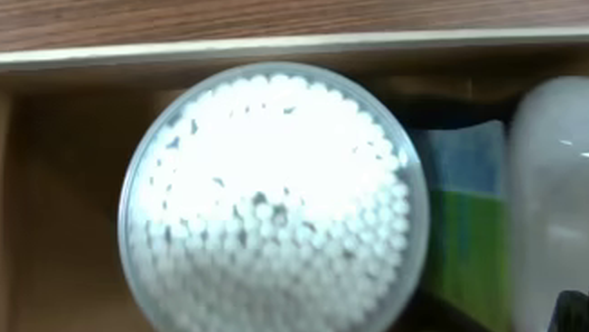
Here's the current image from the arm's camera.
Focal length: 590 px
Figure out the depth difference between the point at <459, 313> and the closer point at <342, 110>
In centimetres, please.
about 2.7 cm
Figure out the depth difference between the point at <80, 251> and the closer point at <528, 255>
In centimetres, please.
about 7.5 cm
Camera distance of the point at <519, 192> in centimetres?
about 14.6 cm
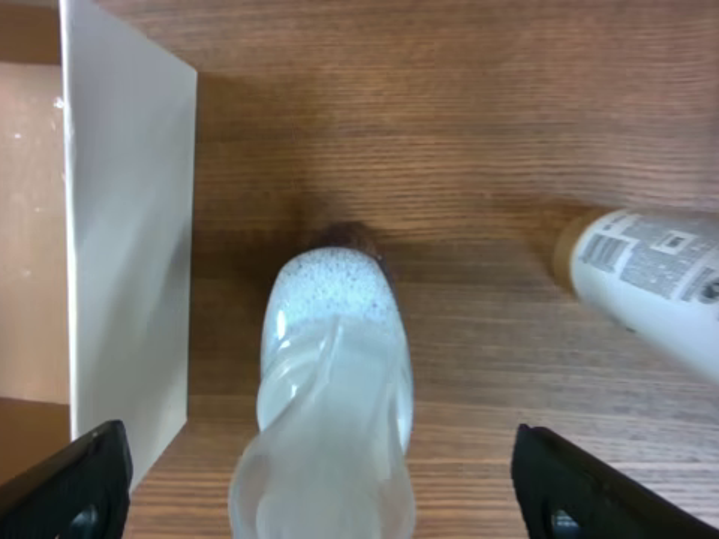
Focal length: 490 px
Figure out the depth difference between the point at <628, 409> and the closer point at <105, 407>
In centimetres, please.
about 9.0 cm
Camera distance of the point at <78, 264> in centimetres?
about 14.3 cm
